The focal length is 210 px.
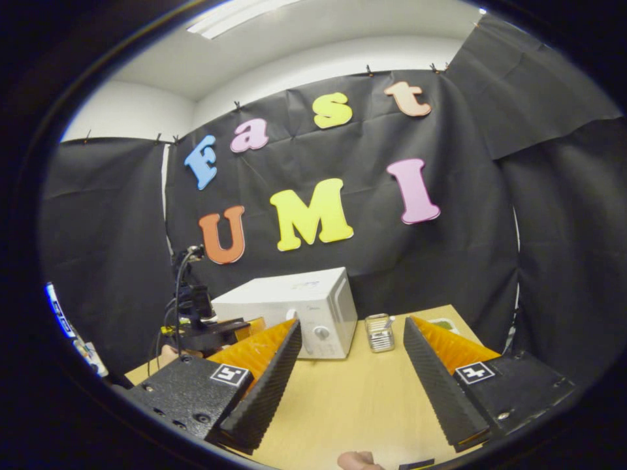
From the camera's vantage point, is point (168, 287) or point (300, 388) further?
point (168, 287)

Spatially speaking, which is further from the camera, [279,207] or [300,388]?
[279,207]

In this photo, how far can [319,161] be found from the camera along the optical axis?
0.86m

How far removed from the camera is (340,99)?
844 mm

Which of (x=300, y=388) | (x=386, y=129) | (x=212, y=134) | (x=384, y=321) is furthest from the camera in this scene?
(x=212, y=134)

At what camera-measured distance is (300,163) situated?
2.904ft

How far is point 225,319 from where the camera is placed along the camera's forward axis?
1.914ft

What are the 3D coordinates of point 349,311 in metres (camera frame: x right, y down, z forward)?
(0.122, 0.309, 0.689)

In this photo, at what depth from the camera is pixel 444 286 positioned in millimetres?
742

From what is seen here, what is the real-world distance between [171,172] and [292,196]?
902 mm

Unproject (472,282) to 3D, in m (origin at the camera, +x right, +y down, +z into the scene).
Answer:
(0.694, 0.239, 0.710)

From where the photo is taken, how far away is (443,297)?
74.5 cm

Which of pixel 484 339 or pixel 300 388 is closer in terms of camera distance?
pixel 300 388

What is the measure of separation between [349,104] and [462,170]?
0.64 m

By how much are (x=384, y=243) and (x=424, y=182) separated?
34.2 centimetres

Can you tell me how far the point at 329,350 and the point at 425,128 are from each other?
107.5 cm

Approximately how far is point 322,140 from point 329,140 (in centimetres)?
3.3

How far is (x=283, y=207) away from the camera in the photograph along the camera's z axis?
90.5cm

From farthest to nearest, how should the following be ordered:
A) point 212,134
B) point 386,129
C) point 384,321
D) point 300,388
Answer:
point 212,134, point 386,129, point 384,321, point 300,388

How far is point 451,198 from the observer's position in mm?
725

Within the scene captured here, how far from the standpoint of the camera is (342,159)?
84.0cm

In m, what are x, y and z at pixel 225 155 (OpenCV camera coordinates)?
(-0.492, -0.485, 0.993)

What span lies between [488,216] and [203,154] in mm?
1527
